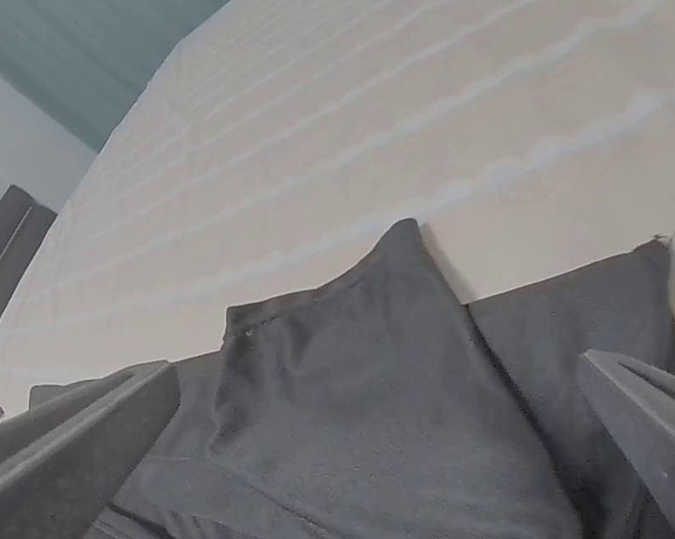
Work out how far the point at <134, 425> is from the camera's viewpoint. Report lengths in inches. Just the number. 3.3
For this photo, is the point at <320, 207> or the point at <361, 486> closer to the camera? point at <361, 486>
As seen in the photo, which lies farther from the camera: the point at <407, 422> or the point at <301, 191>? point at <301, 191>
Estimate the true distance between the point at <134, 425> and the point at <361, 486>. Report lengths in inches. Just the number. 5.3
What's the camera's distance to the point at <447, 196>? Report lengths in inches. Just the number. 9.4
Along the viewing direction, how far away is the point at <457, 262>? Report lengths in inches. Just the number. 8.5
